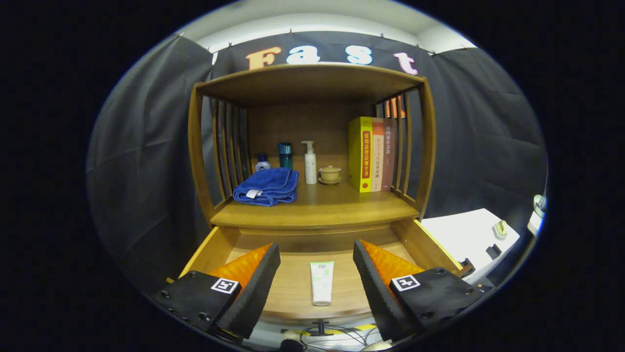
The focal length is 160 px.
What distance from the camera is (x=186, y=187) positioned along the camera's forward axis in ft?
2.470

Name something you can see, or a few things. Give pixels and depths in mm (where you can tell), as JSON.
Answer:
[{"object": "lidded tea cup", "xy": [330, 174], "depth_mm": 620}, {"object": "folded blue towel", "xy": [266, 187], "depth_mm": 458}, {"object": "wooden drawer", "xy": [415, 239], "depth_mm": 339}, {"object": "white pump bottle", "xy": [310, 162], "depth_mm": 648}, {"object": "teal bottle", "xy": [284, 155], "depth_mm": 626}, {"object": "white table", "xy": [468, 234]}]

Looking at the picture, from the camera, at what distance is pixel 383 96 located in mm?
467

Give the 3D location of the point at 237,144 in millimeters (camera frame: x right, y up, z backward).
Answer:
(-291, 157, -521)

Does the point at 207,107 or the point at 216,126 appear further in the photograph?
the point at 207,107

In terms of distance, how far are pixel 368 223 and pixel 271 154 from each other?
50.9 centimetres

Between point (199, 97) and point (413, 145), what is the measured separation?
1.127 metres

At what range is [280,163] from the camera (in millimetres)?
650

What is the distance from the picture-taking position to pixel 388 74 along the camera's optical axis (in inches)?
10.64

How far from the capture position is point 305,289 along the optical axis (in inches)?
10.74

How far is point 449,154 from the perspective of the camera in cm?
86.1

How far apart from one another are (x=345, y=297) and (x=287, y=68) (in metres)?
0.581

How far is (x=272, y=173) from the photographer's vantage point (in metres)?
0.519

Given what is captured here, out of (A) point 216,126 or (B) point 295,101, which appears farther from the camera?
(B) point 295,101

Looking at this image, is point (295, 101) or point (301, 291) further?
point (295, 101)

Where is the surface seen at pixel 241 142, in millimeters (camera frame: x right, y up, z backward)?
(-290, 178, -551)

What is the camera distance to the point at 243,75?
0.854ft

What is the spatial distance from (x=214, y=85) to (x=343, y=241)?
616mm
